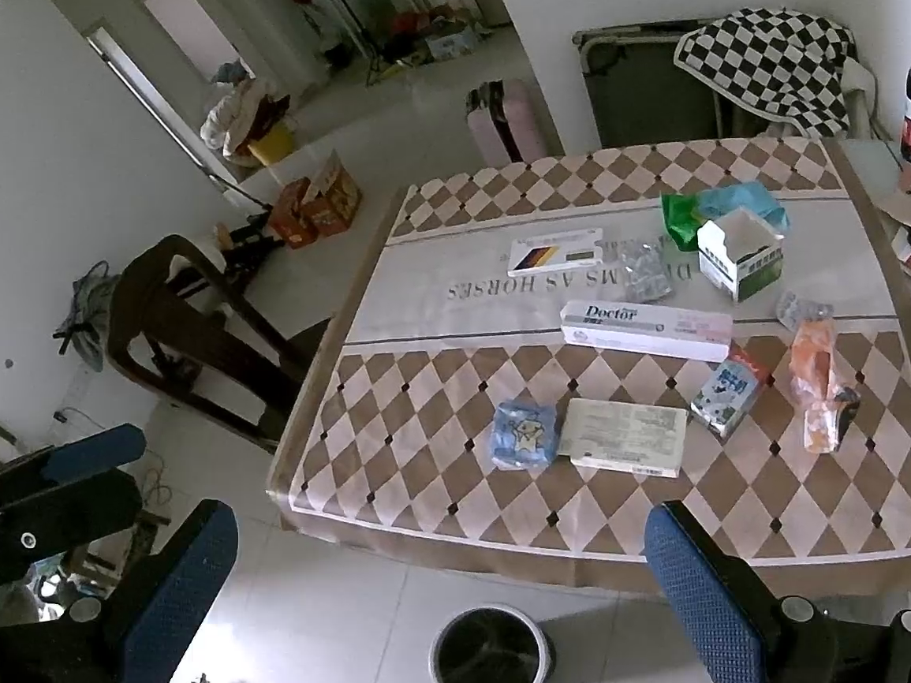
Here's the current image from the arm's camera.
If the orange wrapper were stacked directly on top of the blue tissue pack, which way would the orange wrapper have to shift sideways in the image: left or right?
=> left
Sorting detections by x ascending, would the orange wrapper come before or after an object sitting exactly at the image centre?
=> after
